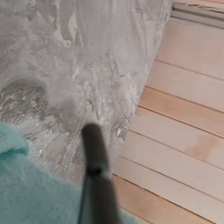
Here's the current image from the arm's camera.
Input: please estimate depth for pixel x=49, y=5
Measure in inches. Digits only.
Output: 12.5
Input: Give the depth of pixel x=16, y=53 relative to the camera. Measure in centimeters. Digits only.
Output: 29.7
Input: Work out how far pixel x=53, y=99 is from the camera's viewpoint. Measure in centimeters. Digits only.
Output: 39.0
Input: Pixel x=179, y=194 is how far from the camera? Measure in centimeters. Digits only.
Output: 78.7
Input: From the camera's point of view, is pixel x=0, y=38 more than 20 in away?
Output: No
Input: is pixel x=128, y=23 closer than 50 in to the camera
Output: Yes
